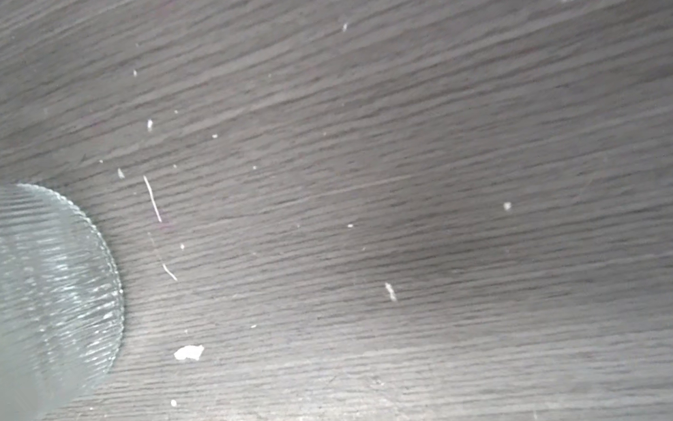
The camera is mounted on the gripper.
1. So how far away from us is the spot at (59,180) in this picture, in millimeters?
181
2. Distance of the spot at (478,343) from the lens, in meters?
0.147
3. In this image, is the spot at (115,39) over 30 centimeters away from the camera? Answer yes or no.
No.
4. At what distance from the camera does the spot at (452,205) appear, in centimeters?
14.7
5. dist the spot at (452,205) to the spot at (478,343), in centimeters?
4.2
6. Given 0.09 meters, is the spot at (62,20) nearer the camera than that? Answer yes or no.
No.
